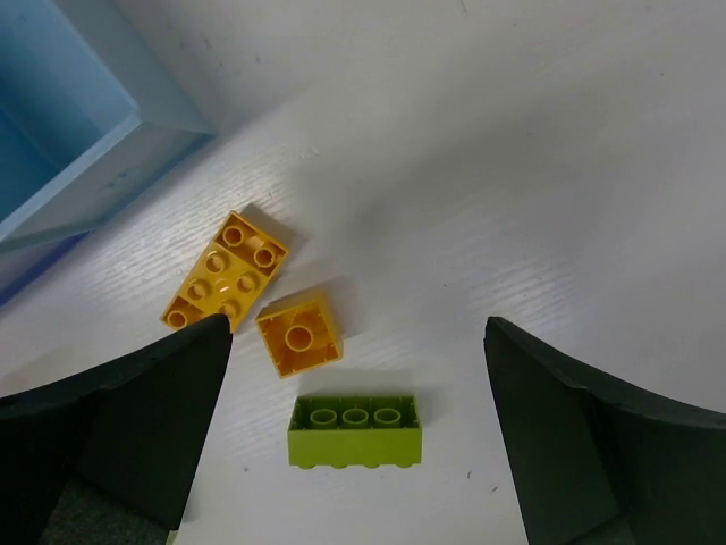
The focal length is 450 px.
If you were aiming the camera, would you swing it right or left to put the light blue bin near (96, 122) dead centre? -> left
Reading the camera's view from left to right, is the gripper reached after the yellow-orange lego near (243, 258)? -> yes
